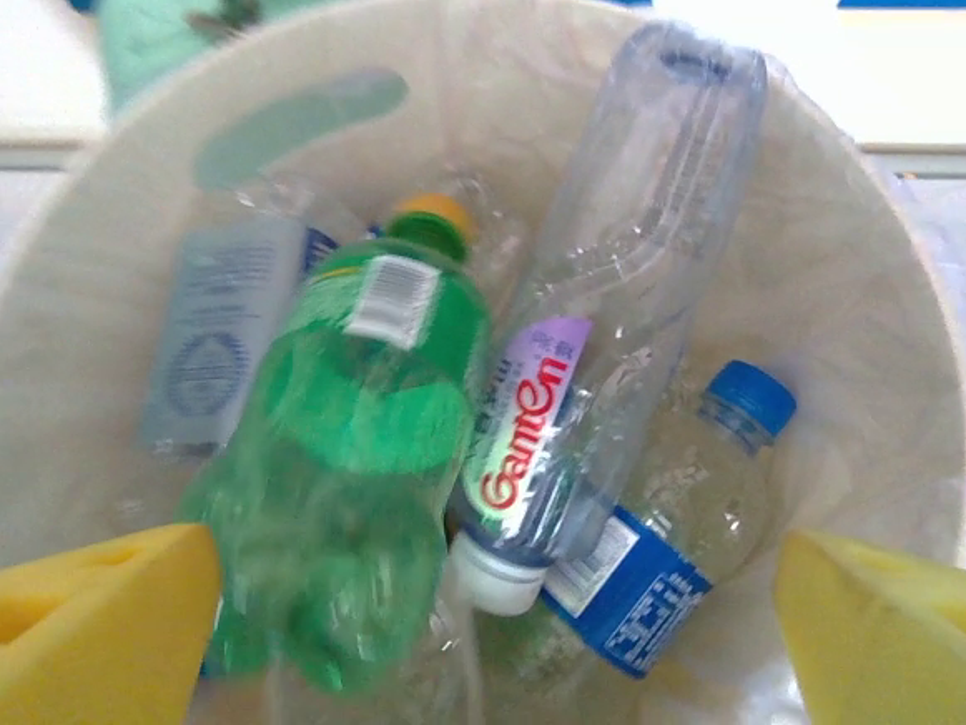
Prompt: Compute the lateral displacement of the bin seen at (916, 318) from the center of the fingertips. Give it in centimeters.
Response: right 11.1 cm

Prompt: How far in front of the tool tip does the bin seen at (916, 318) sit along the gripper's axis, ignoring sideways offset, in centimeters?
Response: approximately 8.7 cm

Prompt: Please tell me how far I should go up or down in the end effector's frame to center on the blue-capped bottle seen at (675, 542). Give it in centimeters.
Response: down 9.2 cm

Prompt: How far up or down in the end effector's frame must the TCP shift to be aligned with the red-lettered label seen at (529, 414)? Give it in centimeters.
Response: down 3.5 cm

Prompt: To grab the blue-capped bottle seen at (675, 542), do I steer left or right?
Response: right

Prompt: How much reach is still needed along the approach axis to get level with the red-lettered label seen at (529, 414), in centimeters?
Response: approximately 8.7 cm

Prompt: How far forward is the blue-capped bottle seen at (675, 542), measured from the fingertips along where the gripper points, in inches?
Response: approximately 3.7 in

